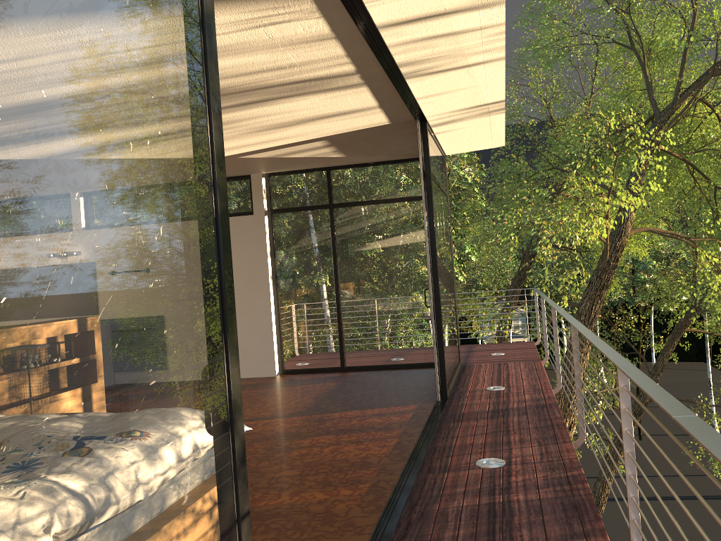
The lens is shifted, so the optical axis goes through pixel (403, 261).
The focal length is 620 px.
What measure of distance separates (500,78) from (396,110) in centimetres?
86

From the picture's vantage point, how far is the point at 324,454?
13.5ft

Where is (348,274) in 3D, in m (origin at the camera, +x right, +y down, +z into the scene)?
(-0.67, 0.16, 7.51)

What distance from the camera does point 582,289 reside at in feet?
134

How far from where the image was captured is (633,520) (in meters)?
2.34

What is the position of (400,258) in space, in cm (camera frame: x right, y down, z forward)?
(-4, -4, 741)

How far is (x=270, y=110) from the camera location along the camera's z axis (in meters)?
4.34

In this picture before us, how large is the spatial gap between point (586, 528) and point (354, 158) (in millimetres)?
4694

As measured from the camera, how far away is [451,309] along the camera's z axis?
21.8ft

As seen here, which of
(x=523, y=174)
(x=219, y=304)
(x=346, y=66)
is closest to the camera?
(x=219, y=304)

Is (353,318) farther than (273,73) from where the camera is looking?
Yes

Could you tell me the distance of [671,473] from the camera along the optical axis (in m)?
32.2

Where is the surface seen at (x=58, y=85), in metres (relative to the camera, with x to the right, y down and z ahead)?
(-0.48, -0.24, 0.86)

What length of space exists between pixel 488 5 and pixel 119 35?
9.33 ft

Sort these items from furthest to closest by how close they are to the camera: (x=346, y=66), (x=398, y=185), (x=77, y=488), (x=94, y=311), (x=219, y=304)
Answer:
(x=398, y=185)
(x=346, y=66)
(x=219, y=304)
(x=94, y=311)
(x=77, y=488)

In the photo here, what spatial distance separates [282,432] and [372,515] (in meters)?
1.94

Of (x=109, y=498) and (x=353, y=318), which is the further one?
(x=353, y=318)

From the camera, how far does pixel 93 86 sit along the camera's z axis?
0.94 meters

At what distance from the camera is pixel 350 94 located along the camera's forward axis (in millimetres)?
4391

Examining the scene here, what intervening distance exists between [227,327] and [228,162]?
4740mm

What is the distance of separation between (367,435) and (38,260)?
155 inches

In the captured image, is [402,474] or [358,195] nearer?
[402,474]

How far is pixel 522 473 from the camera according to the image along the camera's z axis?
11.3ft
